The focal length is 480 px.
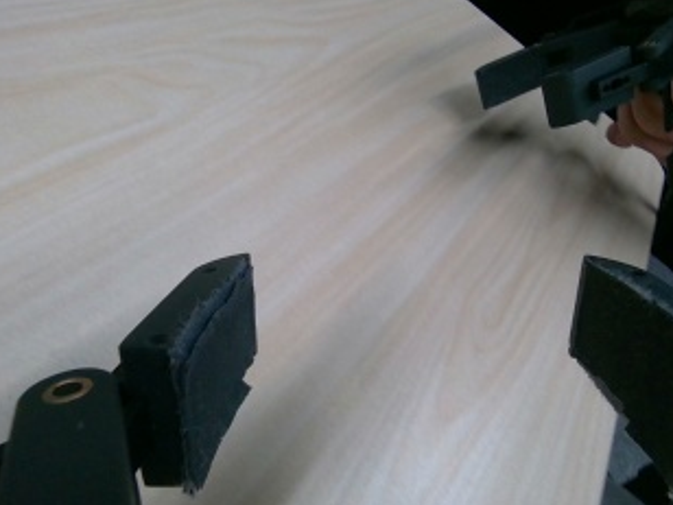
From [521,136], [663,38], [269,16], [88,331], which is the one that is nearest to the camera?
[88,331]

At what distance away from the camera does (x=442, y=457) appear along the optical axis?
15.7 cm

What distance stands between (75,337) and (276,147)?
0.368 ft

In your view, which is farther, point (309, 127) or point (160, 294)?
point (309, 127)

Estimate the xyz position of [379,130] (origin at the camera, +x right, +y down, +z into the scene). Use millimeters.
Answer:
(23, -64, 249)

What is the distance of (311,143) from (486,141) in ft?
0.405

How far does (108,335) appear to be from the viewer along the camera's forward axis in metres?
0.141

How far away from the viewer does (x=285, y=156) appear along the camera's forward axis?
8.29 inches

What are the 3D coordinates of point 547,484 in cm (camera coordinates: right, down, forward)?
(7.7, 8.4, 16.5)

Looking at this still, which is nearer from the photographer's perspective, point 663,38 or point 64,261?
point 64,261

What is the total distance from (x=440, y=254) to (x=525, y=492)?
0.329ft

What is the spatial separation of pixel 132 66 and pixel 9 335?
12.4 cm

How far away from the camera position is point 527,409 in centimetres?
18.1

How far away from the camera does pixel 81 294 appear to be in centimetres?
14.5

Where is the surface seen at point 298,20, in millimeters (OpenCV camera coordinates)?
(-22, -135, 279)

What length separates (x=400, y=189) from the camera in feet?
0.750

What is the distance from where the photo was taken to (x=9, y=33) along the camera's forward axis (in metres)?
0.190

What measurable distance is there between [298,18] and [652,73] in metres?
0.190

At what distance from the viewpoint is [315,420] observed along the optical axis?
0.148 metres

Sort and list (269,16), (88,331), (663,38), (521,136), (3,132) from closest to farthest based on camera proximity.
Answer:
1. (88,331)
2. (3,132)
3. (663,38)
4. (269,16)
5. (521,136)

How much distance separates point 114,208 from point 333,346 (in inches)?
3.42

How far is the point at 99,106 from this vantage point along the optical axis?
187mm

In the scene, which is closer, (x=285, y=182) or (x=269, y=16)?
(x=285, y=182)
